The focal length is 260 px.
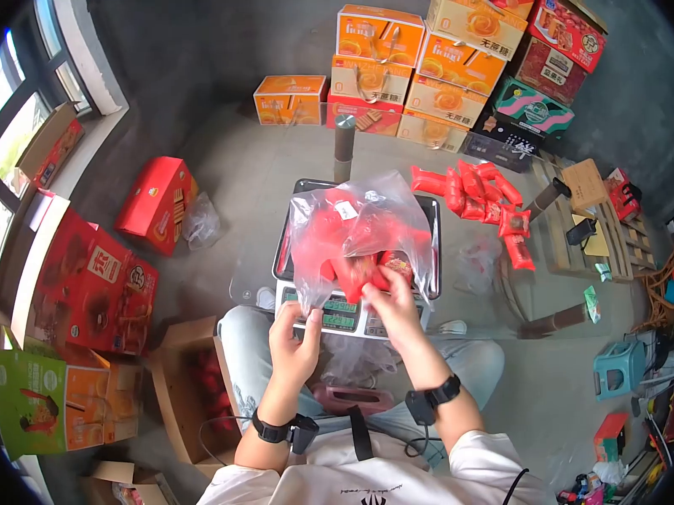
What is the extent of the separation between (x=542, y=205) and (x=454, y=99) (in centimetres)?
70.2

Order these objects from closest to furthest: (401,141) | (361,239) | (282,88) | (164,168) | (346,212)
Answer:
1. (361,239)
2. (346,212)
3. (164,168)
4. (282,88)
5. (401,141)

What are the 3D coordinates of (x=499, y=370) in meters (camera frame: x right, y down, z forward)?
(0.384, 0.283, 0.479)

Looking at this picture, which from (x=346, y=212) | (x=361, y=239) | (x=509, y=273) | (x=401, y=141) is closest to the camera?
(x=361, y=239)

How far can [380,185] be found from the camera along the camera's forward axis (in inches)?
20.06

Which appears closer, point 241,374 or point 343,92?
point 241,374

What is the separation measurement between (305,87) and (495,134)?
1149 mm

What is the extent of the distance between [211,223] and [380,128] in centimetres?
106.6

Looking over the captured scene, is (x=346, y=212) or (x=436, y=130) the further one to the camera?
(x=436, y=130)

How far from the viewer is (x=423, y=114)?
121.1 cm

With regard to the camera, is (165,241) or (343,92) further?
(343,92)

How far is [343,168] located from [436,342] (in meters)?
0.798

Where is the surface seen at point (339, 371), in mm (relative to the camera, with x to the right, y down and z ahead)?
(6, 428, 865)

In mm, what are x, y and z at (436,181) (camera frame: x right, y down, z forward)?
(290, -206, 697)

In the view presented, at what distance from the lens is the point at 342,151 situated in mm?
955

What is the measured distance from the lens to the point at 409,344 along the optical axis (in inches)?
14.25

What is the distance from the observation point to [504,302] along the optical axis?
1.027 m

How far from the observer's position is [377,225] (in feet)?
1.370

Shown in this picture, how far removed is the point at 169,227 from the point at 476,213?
49.11 inches

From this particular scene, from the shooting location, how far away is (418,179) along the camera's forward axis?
2.310ft

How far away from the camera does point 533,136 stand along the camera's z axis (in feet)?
3.566

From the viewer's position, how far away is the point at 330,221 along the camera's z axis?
450mm

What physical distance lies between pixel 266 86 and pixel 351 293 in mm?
1455
